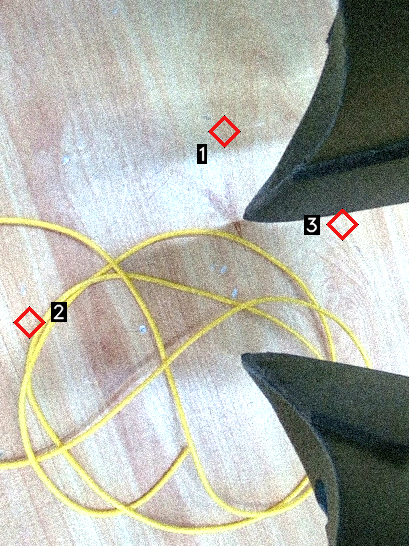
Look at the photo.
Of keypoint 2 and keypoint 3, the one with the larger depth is keypoint 3.
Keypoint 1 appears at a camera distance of 16 centimetres.
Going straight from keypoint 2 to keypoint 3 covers 14 centimetres.
